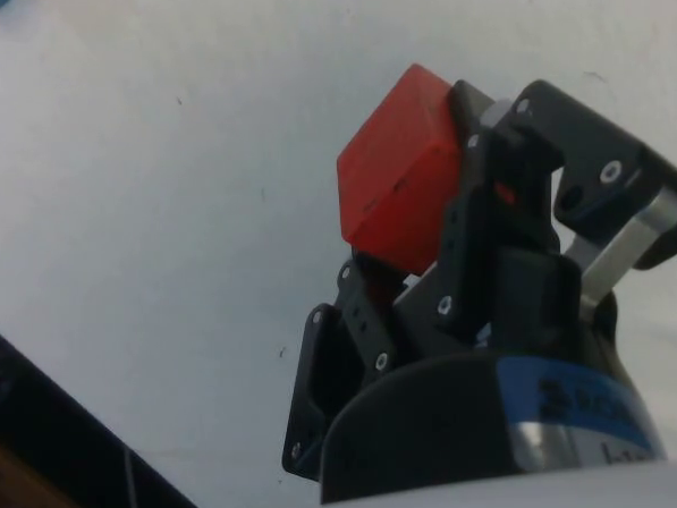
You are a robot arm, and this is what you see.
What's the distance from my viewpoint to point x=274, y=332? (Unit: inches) Approx. 23.1 inches.
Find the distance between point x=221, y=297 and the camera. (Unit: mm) Approx. 566 millimetres.
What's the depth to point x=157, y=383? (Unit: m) Approx. 0.649 metres.
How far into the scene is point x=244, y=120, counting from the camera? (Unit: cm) Approx. 45.4 centimetres.
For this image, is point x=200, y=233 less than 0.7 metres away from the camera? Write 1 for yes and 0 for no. 1
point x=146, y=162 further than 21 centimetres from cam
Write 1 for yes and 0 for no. 1
